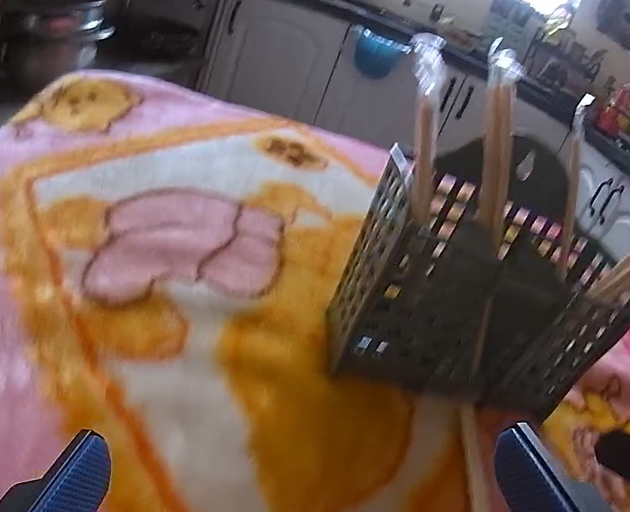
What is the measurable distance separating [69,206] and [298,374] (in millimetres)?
212

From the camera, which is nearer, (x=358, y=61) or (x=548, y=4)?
(x=358, y=61)

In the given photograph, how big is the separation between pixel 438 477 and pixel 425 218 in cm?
13.9

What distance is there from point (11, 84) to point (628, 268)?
41.59 inches

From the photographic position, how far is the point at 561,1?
1716 mm

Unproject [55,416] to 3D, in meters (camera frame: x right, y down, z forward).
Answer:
(-0.120, 0.072, 0.187)

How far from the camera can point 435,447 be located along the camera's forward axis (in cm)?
25.2

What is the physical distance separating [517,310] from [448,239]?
0.068m

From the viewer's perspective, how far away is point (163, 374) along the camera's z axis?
23.1cm

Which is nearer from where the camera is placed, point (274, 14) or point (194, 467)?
point (194, 467)

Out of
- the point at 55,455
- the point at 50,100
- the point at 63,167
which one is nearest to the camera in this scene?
the point at 55,455

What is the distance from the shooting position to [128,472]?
0.179 metres

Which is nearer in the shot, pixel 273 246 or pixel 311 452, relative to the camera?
pixel 311 452

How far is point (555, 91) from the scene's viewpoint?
1.628 m

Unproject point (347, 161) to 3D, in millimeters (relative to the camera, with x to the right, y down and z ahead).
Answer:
(41, -120, 590)

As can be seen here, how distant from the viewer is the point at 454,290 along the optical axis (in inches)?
9.57

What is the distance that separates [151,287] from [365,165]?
387 millimetres

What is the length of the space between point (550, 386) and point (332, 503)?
180 millimetres

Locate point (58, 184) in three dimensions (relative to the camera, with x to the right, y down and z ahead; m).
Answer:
(-0.205, -0.063, 0.342)

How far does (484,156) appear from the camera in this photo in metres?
0.273

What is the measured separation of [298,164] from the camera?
0.526m

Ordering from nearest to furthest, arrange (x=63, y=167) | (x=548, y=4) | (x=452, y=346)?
(x=452, y=346), (x=63, y=167), (x=548, y=4)

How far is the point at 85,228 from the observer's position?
30.6cm
